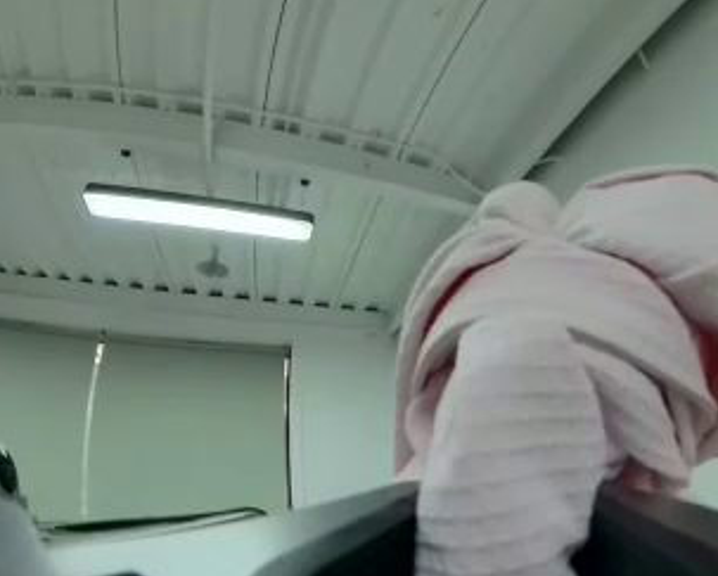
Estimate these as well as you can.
[request] What's the distance between the point at (700, 43) and the point at (477, 176)?
A. 4.5 ft B. 7.3 ft C. 2.8 ft D. 11.8 ft
[reply] A. 4.5 ft
[request] distance camera the point at (278, 352)
A. 11.7 ft B. 21.9 ft
[reply] A. 11.7 ft
[request] How far away does the point at (299, 252) sit from the point where this was shot?
A. 2.4 ft B. 9.3 ft C. 4.7 ft
[reply] B. 9.3 ft
[request] distance from camera to the point at (477, 176)?
A. 9.3 ft B. 6.6 ft
[reply] B. 6.6 ft
[request] How far does the point at (700, 43) lie from the point of view of this shot?
A. 1.4 ft B. 2.6 ft C. 0.4 ft D. 0.8 ft
[reply] B. 2.6 ft
[request] Say how far the point at (214, 105) is from the point at (302, 468).
A. 2.8 ft B. 4.9 ft C. 8.6 ft
[reply] C. 8.6 ft
